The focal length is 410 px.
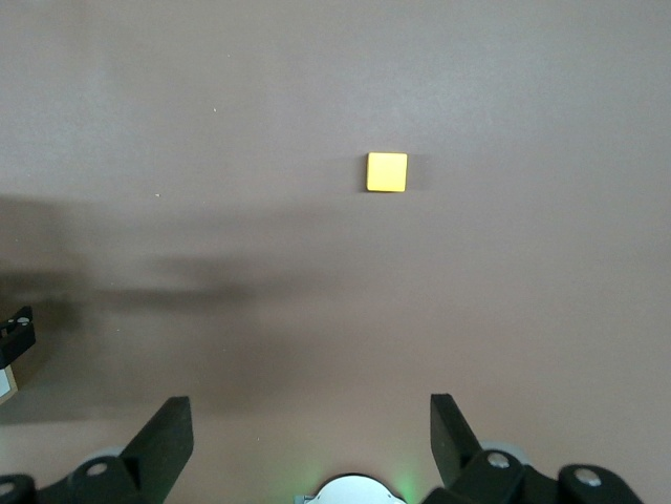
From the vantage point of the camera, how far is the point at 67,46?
0.559 meters

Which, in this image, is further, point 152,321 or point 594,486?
point 152,321

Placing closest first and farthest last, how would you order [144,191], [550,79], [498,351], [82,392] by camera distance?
1. [550,79]
2. [144,191]
3. [498,351]
4. [82,392]

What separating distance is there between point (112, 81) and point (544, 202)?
641mm

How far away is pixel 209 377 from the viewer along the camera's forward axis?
675 millimetres

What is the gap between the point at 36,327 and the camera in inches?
26.04

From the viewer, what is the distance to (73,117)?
58.1cm

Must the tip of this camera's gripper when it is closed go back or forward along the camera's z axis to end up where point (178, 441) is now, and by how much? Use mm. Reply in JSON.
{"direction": "back", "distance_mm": 25}

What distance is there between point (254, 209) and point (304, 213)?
0.247 feet

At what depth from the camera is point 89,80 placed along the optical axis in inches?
22.38

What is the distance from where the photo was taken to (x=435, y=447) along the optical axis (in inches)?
5.60

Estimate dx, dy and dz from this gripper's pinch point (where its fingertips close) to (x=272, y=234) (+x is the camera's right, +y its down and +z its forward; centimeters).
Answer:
(-8.9, -8.8, 44.9)

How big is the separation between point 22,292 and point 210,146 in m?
0.396

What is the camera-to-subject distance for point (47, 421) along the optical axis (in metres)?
0.707

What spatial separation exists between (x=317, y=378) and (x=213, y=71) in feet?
1.609

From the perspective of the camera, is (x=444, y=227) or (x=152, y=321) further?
(x=152, y=321)

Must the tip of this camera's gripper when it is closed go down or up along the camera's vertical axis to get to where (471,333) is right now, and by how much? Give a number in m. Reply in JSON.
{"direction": "down", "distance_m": 0.066}

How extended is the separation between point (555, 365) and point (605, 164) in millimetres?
318

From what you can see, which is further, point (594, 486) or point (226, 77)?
point (226, 77)

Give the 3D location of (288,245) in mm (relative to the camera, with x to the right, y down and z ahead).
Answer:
(-75, -13, 616)

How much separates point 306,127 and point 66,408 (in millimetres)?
633

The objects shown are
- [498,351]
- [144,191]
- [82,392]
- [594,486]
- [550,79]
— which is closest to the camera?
[594,486]

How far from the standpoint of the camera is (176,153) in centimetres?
58.9

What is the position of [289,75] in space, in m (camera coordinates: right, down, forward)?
(-0.067, -0.246, 0.558)

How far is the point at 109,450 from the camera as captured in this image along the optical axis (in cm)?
71.8

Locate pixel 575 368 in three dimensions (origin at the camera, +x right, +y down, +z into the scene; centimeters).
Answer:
(38.1, 18.4, 64.6)

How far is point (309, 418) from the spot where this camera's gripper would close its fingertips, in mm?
568
